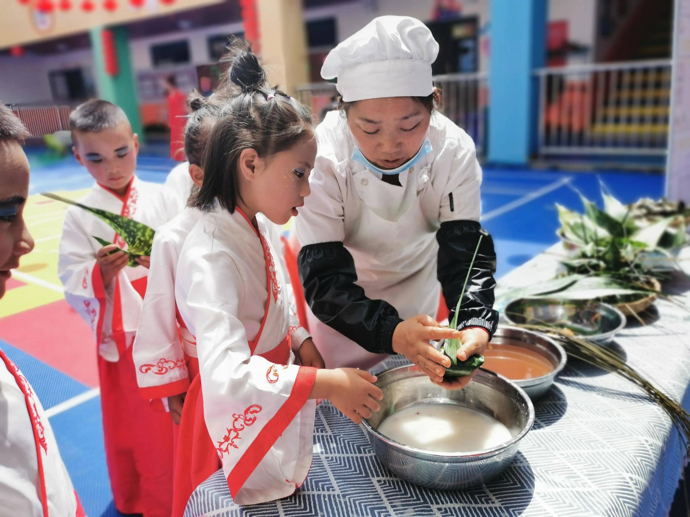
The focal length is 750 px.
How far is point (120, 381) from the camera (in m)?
2.053
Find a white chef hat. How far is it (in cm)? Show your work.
Position in the image: (384, 60)
Edges: (321, 75), (437, 46)
Apparent size = √((437 - 321)² + (75 - 46)²) = 120 px
Real size ≈ 25.1 cm
Distance = focal length · real size / apparent size = 750 · 25.1 / 120 = 156.9 cm
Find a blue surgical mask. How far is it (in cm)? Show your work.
Position in the image: (397, 169)
Edges: (352, 159), (433, 149)
Apparent size = √((433 - 352)² + (159 - 149)²) = 82 px
Real size ≈ 18.4 cm
Distance = focal length · real size / apparent size = 750 · 18.4 / 82 = 168.3 cm
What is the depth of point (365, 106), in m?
1.582
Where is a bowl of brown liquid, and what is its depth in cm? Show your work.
Position in the image: (525, 358)
Edges: (491, 343), (557, 374)
Apparent size = √((557 - 491)² + (374 - 343)²) = 73 px
Real size ≈ 16.9 cm
Distance = focal length · real size / apparent size = 750 · 16.9 / 73 = 173.6 cm
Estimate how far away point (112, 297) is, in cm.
199.1
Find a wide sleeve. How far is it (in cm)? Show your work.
Position in the image: (238, 374)
Edges: (201, 250), (273, 486)
Apparent size = √((273 - 201)² + (486 - 250)²) = 247 px
Real size ≈ 42.9 cm
Distance = focal length · real size / apparent size = 750 · 42.9 / 247 = 130.3 cm
